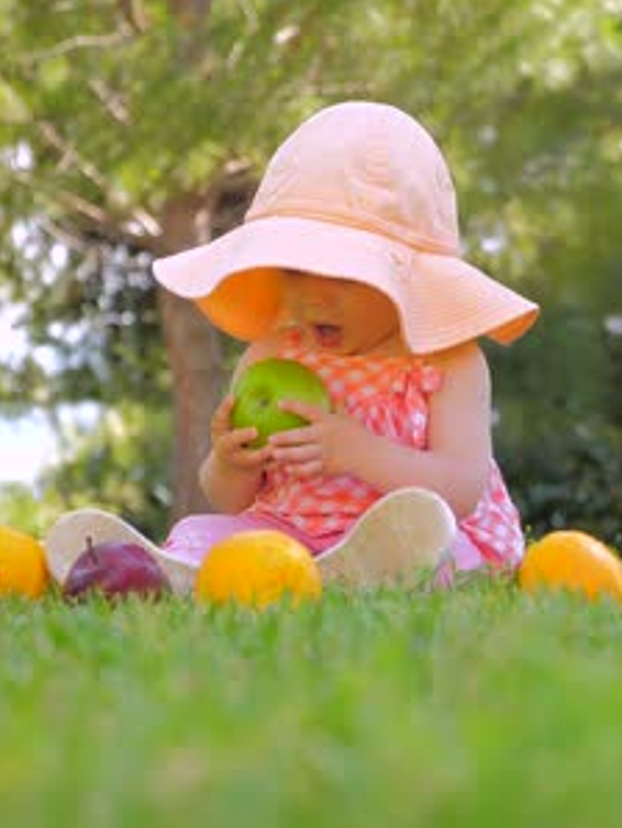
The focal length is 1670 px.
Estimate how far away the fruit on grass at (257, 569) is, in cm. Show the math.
Opposite edges: (194, 577), (321, 576)
Physical size ≈ 25.4 cm
Size in the image = sqrt((321 - 194)^2 + (577 - 576)^2) = 127 px
Depth = focal length * physical size / size in the image = 1670 * 25.4 / 127 = 334.0 cm
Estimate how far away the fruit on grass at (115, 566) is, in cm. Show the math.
Opposite edges: (62, 587), (169, 584)
Physical size ≈ 22.9 cm
Size in the image = sqrt((169 - 62)^2 + (587 - 584)^2) = 107 px
Depth = focal length * physical size / size in the image = 1670 * 22.9 / 107 = 357.4 cm
